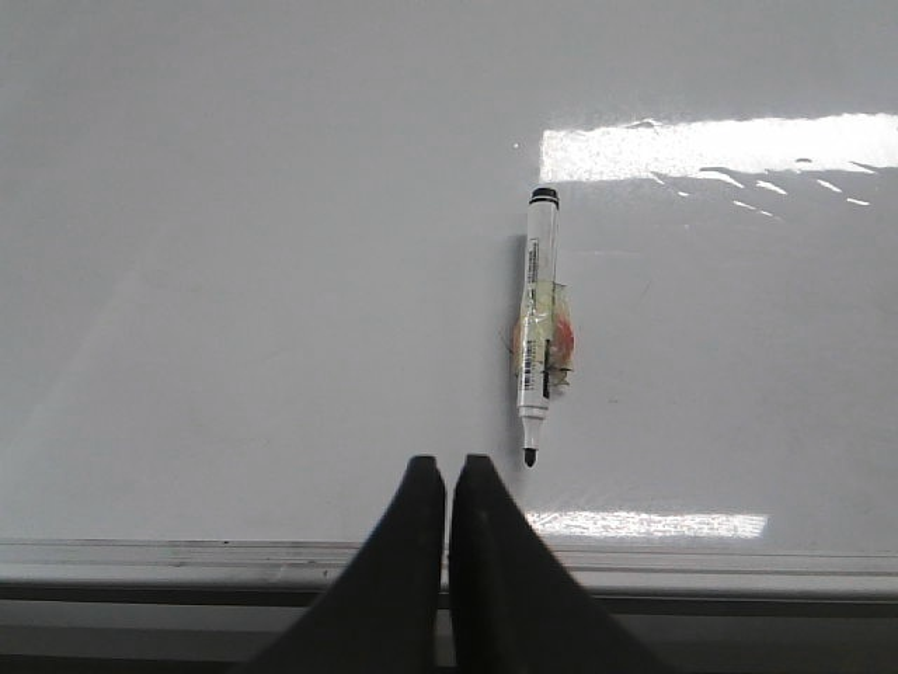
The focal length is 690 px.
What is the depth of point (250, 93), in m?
0.413
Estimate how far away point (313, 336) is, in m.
0.354
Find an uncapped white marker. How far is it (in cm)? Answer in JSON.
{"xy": [533, 327], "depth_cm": 33.2}
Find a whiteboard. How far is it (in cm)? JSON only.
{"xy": [254, 281], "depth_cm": 36.6}
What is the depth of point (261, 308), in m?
0.360
